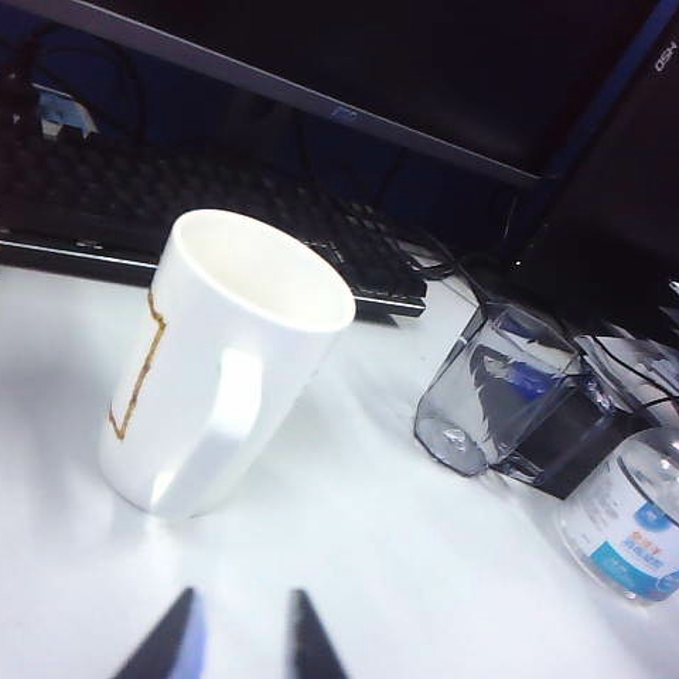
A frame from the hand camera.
breadth of the white ceramic cup	0.070 meters
the handle range from camera	0.247 meters
true distance the handle @ (180, 487) to the white ceramic cup @ (249, 310)	0.075 meters
